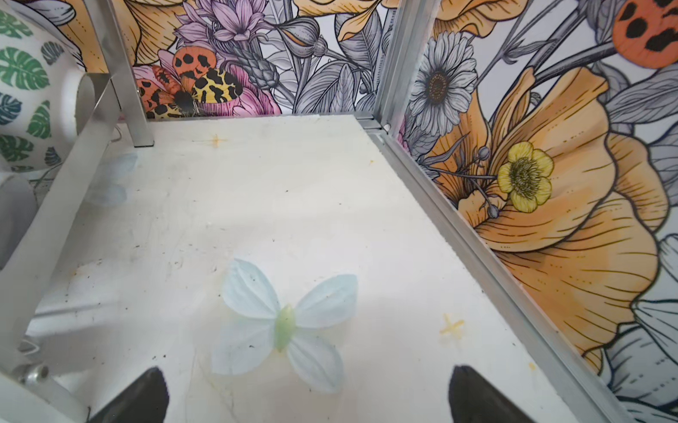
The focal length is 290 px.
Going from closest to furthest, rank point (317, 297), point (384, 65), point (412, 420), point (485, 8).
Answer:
point (412, 420) → point (317, 297) → point (485, 8) → point (384, 65)

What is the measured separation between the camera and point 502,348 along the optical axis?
220 millimetres

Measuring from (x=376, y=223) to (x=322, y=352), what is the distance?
0.132 m

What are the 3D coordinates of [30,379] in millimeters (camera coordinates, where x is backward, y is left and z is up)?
(-100, 122, -62)

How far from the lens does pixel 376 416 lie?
17.2 centimetres

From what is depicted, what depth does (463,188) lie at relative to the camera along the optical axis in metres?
0.390

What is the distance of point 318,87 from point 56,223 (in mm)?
375

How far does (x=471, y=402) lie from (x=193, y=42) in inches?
16.77

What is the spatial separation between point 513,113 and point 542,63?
0.045 metres

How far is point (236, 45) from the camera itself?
1.214 feet

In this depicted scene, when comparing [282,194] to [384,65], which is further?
[384,65]

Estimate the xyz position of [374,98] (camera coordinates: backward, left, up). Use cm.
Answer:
(-49.8, -5.6, 17.7)

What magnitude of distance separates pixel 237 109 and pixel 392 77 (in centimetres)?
24.2

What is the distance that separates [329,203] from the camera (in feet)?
0.973

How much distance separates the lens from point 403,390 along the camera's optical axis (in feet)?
0.609

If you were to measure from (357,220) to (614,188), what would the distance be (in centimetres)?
20.1

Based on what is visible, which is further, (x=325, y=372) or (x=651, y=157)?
(x=651, y=157)

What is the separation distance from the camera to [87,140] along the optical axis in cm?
19.8

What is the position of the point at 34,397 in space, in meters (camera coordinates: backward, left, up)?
(-0.104, 0.126, -0.072)

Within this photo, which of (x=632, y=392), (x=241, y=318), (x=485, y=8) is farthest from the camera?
(x=485, y=8)

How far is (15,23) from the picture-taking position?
6.61 inches

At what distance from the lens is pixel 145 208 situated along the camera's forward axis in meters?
0.248
